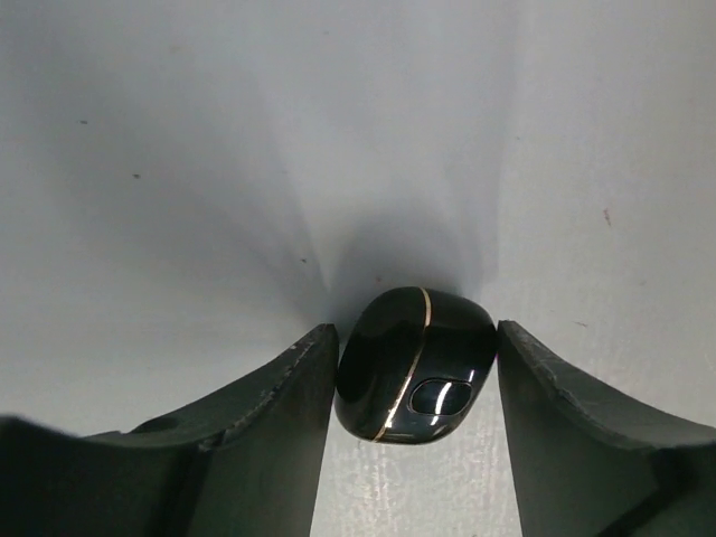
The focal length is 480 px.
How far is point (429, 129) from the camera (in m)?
0.13
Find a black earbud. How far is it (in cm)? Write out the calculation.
Position in the image: (420, 351)
Endpoints: (384, 441), (443, 293)
Span in pixels = √((443 − 384)² + (441 − 293)²) = 159 px
Actual span ≈ 4.7 cm
Distance from the camera = focal length × actual span / span in pixels = 480 × 4.7 / 159 = 14.2 cm
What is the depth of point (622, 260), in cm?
16.2
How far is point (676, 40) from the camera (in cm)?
13.0
